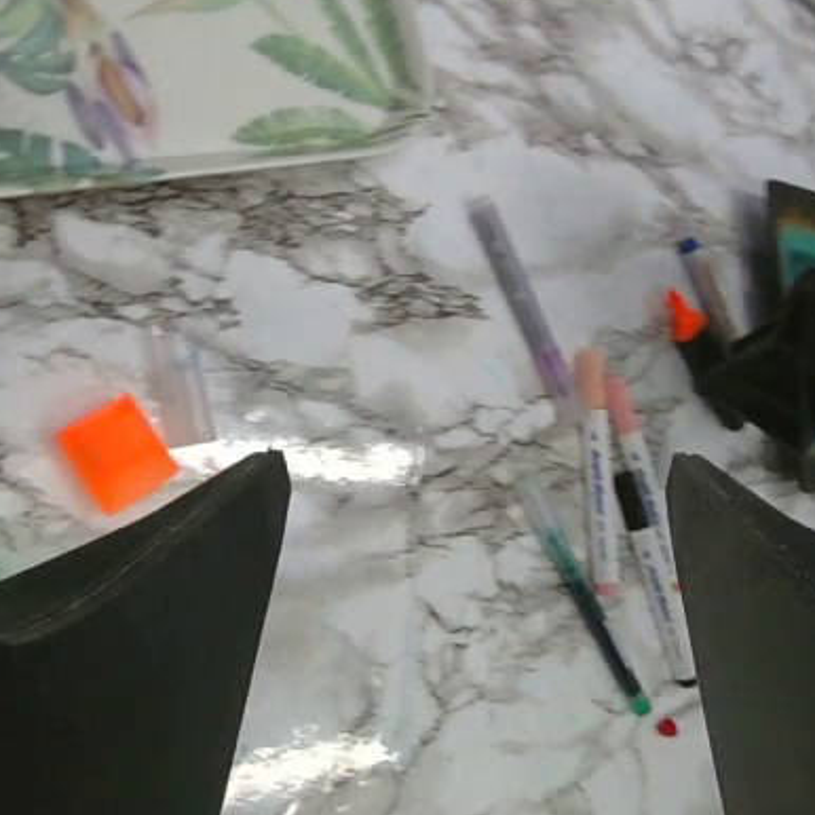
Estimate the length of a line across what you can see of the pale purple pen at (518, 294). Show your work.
True size: about 11.9 cm
Opposite edges: (475, 200), (575, 416)
Apparent size = sqrt((575 - 475)^2 + (416 - 200)^2) = 238 px
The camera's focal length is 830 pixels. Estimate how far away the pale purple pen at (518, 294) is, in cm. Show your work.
Distance = focal length * true size / apparent size = 830 * 11.9 / 238 = 41.5 cm
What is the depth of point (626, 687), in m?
0.41
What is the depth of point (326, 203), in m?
0.34
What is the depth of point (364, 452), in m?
0.34
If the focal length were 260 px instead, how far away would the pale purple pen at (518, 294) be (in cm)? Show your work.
Distance = focal length * true size / apparent size = 260 * 11.9 / 238 = 13.0 cm
